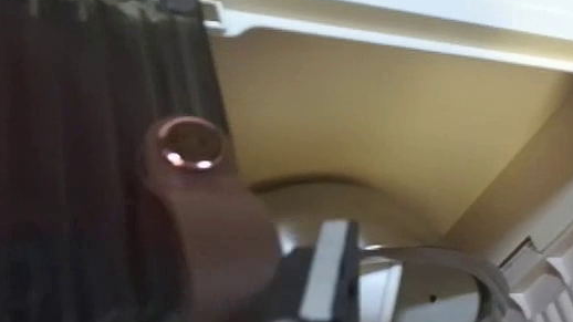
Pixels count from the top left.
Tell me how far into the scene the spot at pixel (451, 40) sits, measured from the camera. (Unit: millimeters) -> ~286 mm
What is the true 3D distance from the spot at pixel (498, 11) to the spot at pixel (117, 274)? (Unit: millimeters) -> ~172 mm
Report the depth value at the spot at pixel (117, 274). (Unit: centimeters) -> ~18.6 cm
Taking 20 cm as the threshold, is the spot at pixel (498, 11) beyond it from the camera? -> yes
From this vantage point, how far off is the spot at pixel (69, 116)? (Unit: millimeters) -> ~207 mm
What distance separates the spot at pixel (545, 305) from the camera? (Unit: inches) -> ~16.4 in
